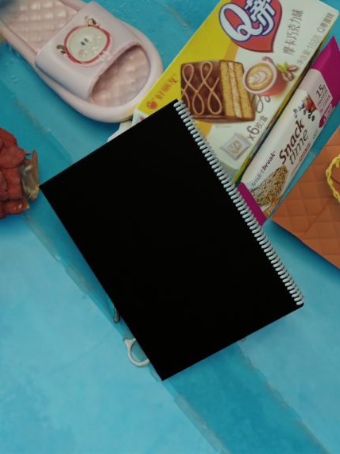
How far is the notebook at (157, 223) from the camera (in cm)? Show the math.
Edge pixels: (108, 141), (235, 343)
Actual span ≈ 20.8 cm
Span in the image = √((235 − 108)² + (343 − 141)²) = 239 px
Focal length ≈ 730 px
Distance = focal length × actual span ÷ span in the image = 730 × 20.8 ÷ 239 = 63.5 cm
